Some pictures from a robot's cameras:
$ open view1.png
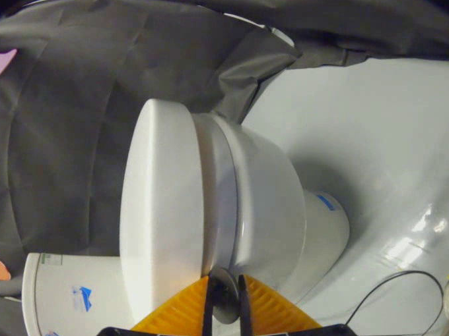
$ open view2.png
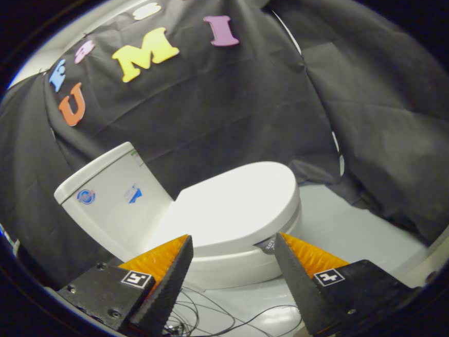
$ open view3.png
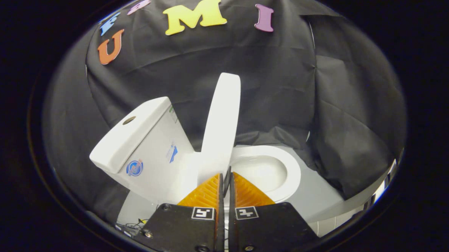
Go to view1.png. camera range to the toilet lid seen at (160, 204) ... 14 centimetres
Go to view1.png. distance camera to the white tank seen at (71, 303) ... 28 centimetres
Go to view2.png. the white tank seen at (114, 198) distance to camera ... 41 centimetres
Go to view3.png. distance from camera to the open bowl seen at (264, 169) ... 55 centimetres
